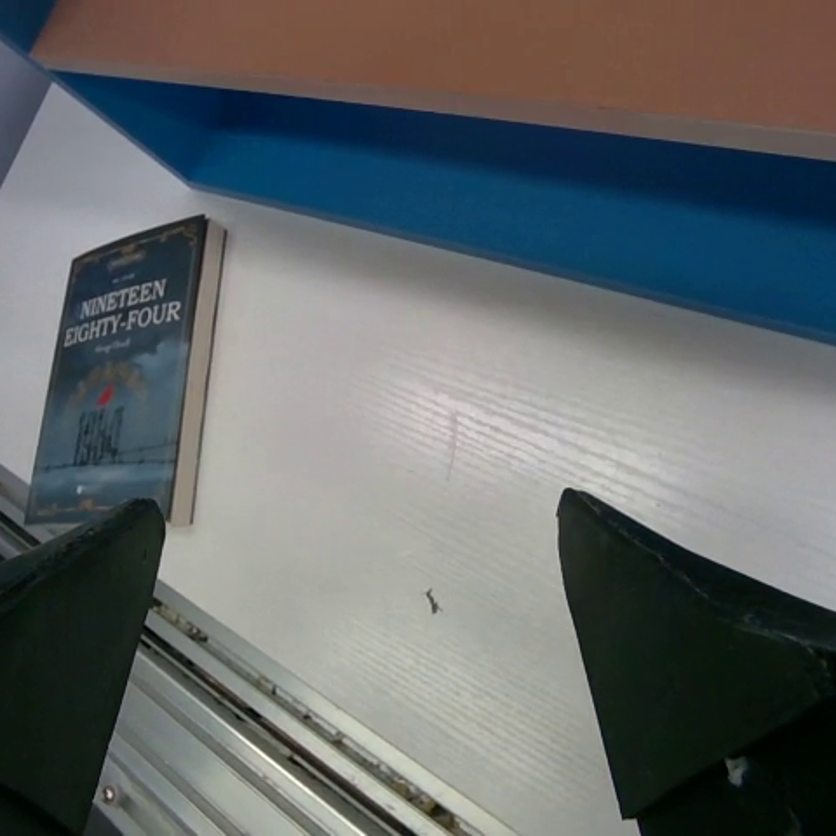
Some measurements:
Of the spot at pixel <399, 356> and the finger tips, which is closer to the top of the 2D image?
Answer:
The spot at pixel <399, 356>
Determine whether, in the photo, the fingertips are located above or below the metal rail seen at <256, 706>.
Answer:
Above
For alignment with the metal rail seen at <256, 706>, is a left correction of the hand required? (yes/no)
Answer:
Yes
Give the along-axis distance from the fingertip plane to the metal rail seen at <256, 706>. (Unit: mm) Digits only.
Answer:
42
